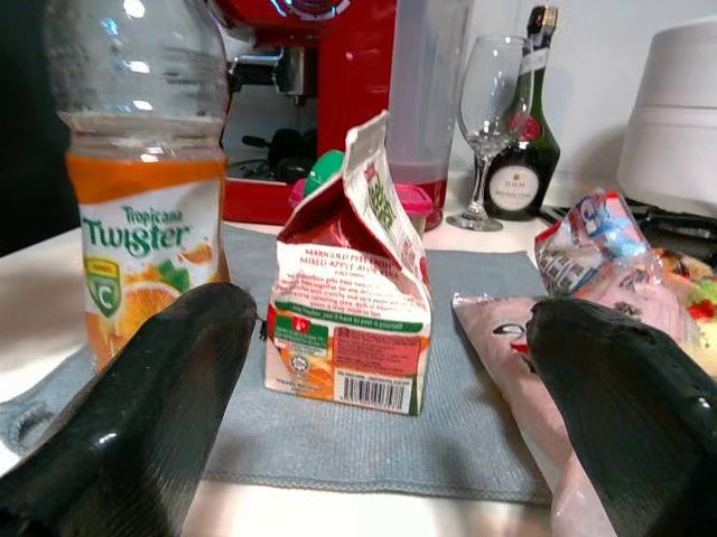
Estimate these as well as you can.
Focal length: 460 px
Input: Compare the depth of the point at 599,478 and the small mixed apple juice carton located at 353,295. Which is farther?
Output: small mixed apple juice carton located at 353,295
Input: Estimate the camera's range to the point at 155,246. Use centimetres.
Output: 14.9
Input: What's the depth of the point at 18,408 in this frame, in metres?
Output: 0.170
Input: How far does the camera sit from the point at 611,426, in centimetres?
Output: 7.4
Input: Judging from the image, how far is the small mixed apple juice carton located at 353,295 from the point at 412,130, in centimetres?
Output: 30.7
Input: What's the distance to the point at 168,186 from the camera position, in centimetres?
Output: 14.5
